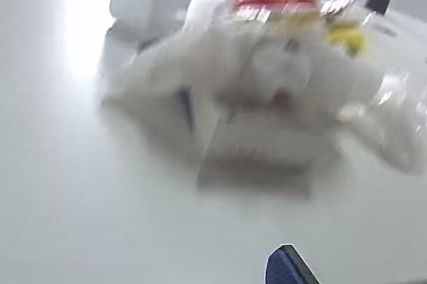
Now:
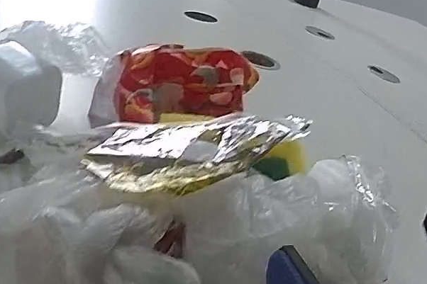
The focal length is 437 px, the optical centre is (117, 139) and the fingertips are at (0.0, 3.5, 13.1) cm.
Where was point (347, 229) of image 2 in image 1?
[397, 111]
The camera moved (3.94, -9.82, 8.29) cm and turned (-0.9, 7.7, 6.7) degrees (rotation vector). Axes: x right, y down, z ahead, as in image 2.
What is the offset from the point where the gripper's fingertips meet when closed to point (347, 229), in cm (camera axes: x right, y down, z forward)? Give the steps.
In image 1: (397, 111)
Lens distortion: too large to triangulate
Estimated depth ≈ 23.3 cm
Right of the camera ≈ 13.8 cm
Down from the camera ≈ 5.5 cm
Offset = (right, down, depth) - fingertips = (13.8, 5.5, 23.3) - (0.0, 3.5, 13.1) = (13.8, 2.0, 10.2) cm
Between the fingers? no
